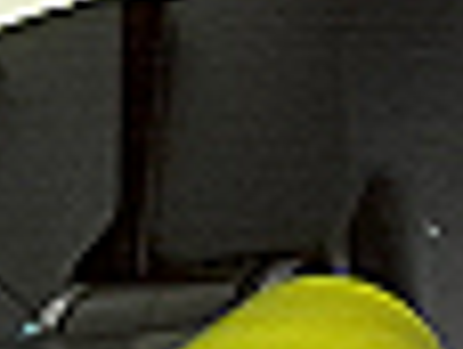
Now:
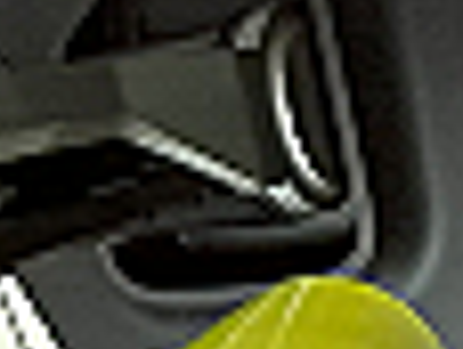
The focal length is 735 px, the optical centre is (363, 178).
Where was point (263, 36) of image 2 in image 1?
hidden
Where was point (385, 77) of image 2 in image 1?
hidden
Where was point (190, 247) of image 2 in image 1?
out of view
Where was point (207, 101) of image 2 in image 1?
out of view
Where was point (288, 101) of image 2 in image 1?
out of view
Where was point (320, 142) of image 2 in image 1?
out of view
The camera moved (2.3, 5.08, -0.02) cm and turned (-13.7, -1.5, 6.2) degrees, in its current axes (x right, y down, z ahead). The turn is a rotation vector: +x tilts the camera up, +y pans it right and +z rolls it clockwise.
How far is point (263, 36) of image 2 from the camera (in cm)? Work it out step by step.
Match in image 1: hidden, so can't triangulate
Estimated depth ≈ 39.2 cm
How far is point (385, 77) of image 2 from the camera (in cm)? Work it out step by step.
Match in image 1: hidden, so can't triangulate
Estimated depth ≈ 43.1 cm
